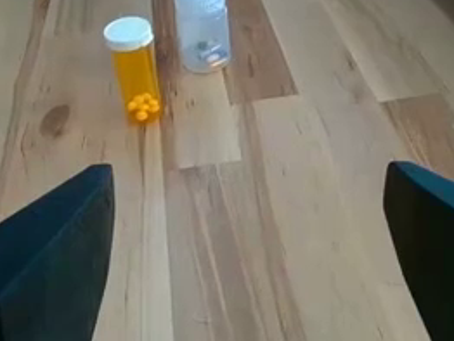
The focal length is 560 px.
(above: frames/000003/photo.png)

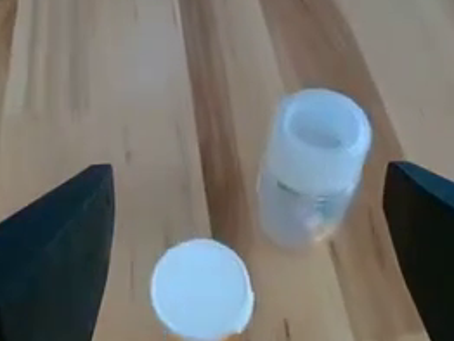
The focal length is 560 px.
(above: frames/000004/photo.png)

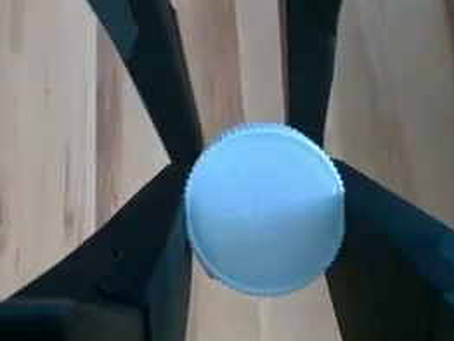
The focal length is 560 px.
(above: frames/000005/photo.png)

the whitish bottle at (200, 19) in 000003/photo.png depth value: 35 cm
